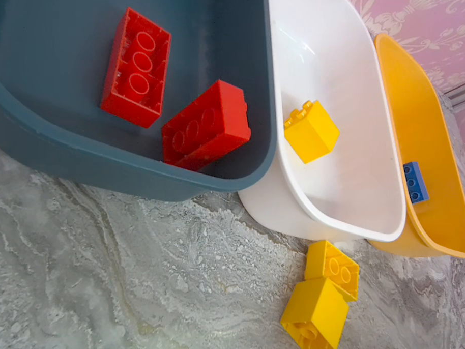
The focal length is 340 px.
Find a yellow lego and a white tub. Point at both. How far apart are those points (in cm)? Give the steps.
Yellow lego: at (312, 133), depth ≈ 31.1 cm
White tub: at (332, 199), depth ≈ 35.0 cm
Offset across the image ≈ 6.3 cm
Depth offset = 35.0 - 31.1 = 3.9 cm
Distance = √(offset across the image² + depth offset²) = √(6.3² + 3.9²) = 7.4 cm
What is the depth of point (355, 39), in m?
0.373
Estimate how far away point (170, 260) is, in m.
0.219
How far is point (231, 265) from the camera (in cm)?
24.9
